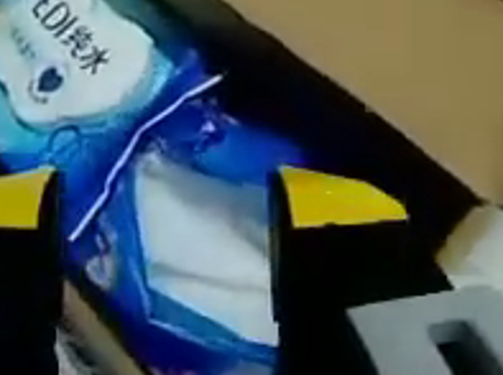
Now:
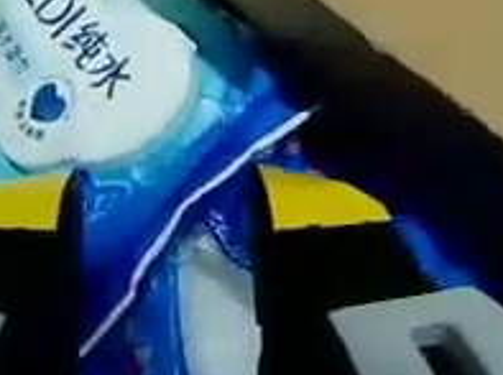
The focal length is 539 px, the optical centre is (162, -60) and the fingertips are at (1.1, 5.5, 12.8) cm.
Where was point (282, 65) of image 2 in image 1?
[205, 46]
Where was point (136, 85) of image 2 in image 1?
[111, 66]
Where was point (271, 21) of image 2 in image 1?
[199, 18]
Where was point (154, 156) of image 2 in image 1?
[123, 110]
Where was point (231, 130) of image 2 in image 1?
[171, 86]
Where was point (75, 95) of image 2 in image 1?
[70, 74]
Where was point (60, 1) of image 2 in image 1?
[58, 13]
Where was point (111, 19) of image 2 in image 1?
[95, 24]
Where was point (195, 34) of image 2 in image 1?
[152, 32]
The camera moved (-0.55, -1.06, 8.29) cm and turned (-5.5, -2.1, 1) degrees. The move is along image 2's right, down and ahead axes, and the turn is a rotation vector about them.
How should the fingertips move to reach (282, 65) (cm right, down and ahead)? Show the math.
In image 1: (205, 46)
Lens distortion: small
With the camera's turn undone = (205, 46) rotated by (5.5, 2.1, -1) degrees = (226, -8)
Parallax in y = -8 − 65 = -73 px
Pixels from centre = -8 − (-60) = 52 px
Depth = (focal length × move down − pixels from centre × move ahead) / parallax = (539 × (-1.06) − 52 × 8.29) / (-73) = (-571.34 − 431.08) / (-73) = -1002.42 / (-73) = 13.7 cm
Right of the camera = (x − centre x) × depth / focal length = (282 − 162) × 13.7 / 539 = 3.1 cm
Down from the camera = (y − centre y) × depth / focal length = (65 − (-60)) × 13.7 / 539 = 3.2 cm
Offset = (right, down, depth) − fingertips = (3.1, 3.2, 13.7) − (1.1, 5.5, 12.8) = (2.0, -2.3, 0.9) cm
Would closing now pinch that exact spot? no
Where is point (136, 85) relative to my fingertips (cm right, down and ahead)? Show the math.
In image 1: (111, 66)
Lens distortion: small
With the camera's turn undone = (111, 66) rotated by (5.5, 2.1, -1) degrees = (133, 13)
Parallax in y = 13 − 85 = -72 px
Pixels from centre = 13 − (-60) = 73 px
Depth = (focal length × move down − pixels from centre × move ahead) / parallax = (539 × (-1.06) − 73 × 8.29) / (-72) = (-571.34 − 605.17) / (-72) = -1176.51 / (-72) = 16.3 cm
Right of the camera ≈ -0.8 cm
Down from the camera ≈ 4.6 cm
Offset = (right, down, depth) − fingertips = (-0.8, 4.6, 16.3) − (1.1, 5.5, 12.8) = (-1.9, -0.9, 3.5) cm
Would closing now pinch that exact spot? no
